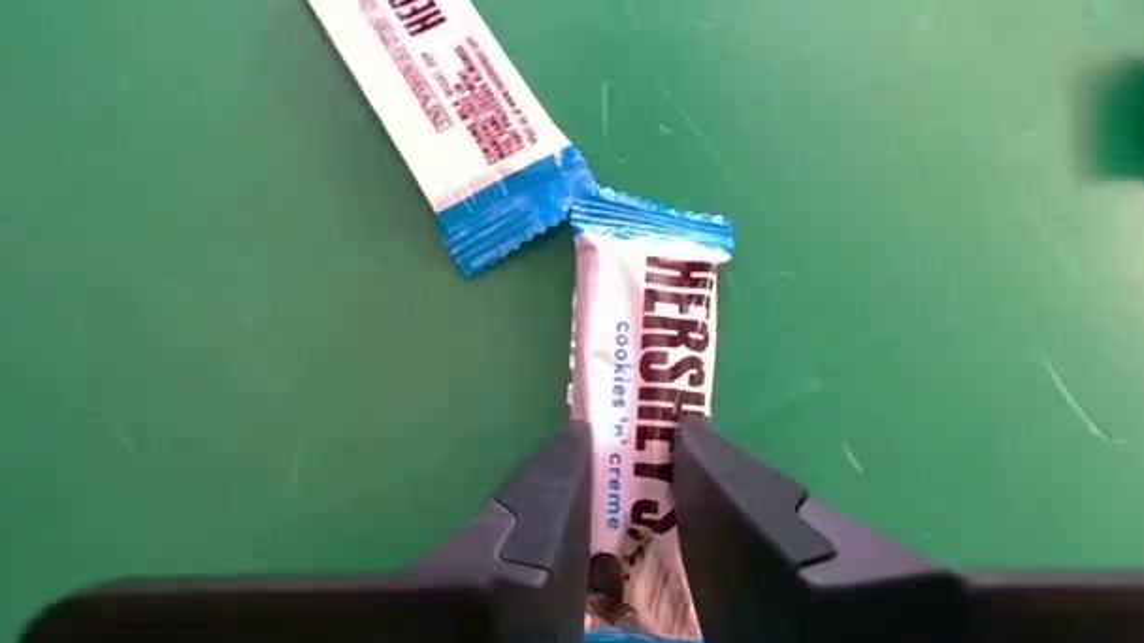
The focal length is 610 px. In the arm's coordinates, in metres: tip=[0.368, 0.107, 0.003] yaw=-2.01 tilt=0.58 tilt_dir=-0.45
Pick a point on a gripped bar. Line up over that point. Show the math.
Gripped bar: pixel (645, 359)
Spot straight below the gripper: (639, 445)
Error right in the image: about 0.001 m
Error up in the image: about 0.016 m
Image right, in the arm's axes = (cos(yaw), sin(yaw)) = (cos(-2.01), sin(-2.01)) = (-0.425, -0.905)
Image up, in the arm's axes = (-sin(yaw), cos(yaw)) = (0.905, -0.425)
Move = error right * image right + error up * image up = 0.001 * (-0.425, -0.905) + 0.016 * (0.905, -0.425) = (0.014, -0.008) m
Goal = tip + move = (0.368, 0.107) + (0.014, -0.008) = (0.382, 0.099) m
Distance to move = sqrt(0.014^2 + (-0.008)^2) = 0.016 m
Already lined up (within 0.02 m)? 0.016 < 0.02, so yes
